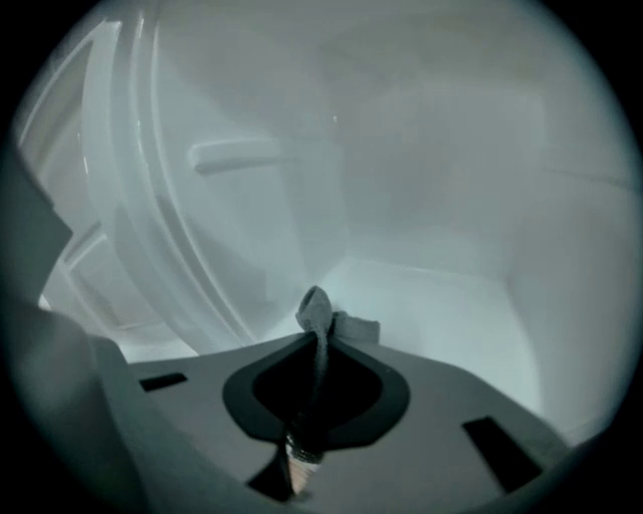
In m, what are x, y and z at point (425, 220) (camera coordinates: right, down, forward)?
(0.101, -0.034, 0.128)

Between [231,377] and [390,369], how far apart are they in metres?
0.067

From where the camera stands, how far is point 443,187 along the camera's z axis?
0.358 ft

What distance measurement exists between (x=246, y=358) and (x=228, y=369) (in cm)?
1.2

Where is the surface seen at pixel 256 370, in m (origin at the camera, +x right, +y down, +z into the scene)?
(-0.028, 0.049, 0.053)

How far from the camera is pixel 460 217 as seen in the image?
0.110 meters

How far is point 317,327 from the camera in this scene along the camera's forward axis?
0.337 feet

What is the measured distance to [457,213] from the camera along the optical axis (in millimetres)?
110

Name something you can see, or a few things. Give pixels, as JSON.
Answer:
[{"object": "grey cloth", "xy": [319, 315]}, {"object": "cabinet", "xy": [431, 300]}]

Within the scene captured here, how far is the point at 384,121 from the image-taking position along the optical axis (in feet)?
0.363

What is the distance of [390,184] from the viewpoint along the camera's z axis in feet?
0.438

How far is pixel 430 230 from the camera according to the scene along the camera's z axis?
0.129 m

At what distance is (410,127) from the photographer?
10.2 cm
